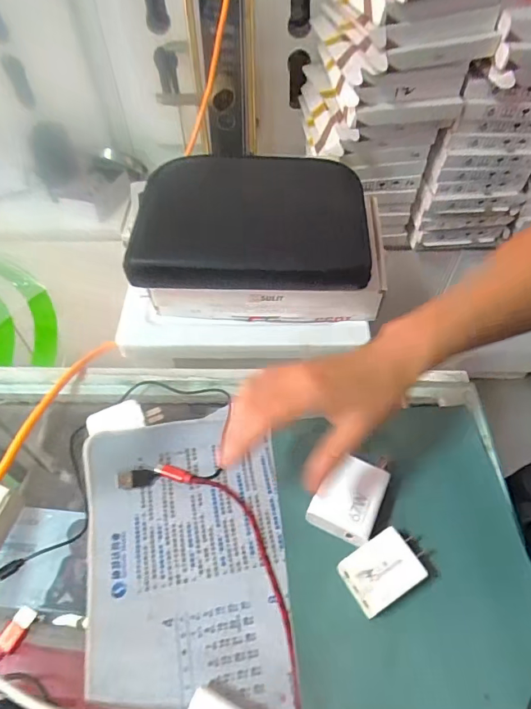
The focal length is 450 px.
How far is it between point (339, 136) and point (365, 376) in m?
0.63

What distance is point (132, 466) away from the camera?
1.247 ft

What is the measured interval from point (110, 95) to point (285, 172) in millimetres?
703

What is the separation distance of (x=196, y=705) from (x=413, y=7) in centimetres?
83.0

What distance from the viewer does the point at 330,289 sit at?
48.9 cm

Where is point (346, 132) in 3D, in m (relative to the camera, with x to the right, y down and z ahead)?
(0.138, -0.381, 0.774)

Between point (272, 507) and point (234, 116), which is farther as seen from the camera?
point (234, 116)

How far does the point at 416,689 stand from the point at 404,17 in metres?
0.79

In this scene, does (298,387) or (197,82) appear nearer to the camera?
(298,387)

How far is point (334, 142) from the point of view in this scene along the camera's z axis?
2.639 ft

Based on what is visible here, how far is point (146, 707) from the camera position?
29.3 centimetres

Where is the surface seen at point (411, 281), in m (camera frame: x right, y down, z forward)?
(0.359, -0.180, 1.111)

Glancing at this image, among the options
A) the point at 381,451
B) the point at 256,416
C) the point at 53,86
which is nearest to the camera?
the point at 256,416

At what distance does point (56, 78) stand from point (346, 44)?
0.67 meters

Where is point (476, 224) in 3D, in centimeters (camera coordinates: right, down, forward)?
(44.4, -27.4, 94.9)

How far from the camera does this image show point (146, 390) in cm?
44.8

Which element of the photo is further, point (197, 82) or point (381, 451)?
point (197, 82)

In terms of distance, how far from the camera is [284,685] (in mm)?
301

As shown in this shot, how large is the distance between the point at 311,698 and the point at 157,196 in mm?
467

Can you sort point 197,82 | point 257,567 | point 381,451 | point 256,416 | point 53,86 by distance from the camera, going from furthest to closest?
point 53,86
point 197,82
point 381,451
point 257,567
point 256,416

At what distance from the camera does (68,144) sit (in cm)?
103.0

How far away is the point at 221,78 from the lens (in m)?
0.80

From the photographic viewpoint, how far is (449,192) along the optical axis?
2.902 feet
